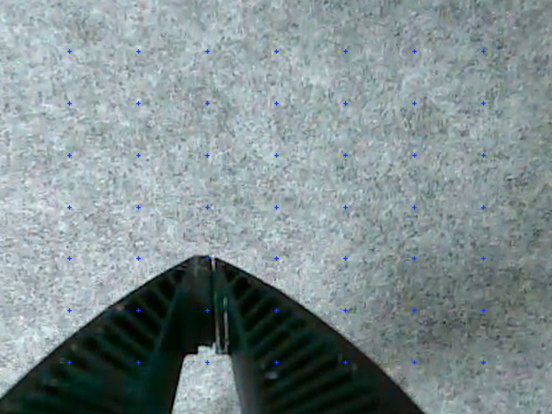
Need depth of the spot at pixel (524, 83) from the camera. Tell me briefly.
0.211 m.
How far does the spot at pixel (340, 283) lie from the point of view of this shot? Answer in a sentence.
That's 0.238 m.
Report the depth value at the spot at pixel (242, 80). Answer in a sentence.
It's roughly 0.205 m from the lens.
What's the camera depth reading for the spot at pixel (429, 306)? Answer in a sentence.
The spot at pixel (429, 306) sits about 0.245 m away.
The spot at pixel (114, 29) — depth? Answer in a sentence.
I'd say 0.195 m.
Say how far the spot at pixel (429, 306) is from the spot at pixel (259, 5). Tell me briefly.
Estimated: 0.133 m.
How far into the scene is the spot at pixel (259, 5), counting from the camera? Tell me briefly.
0.196 m, roughly.
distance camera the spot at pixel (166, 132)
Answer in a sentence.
That's 0.210 m.
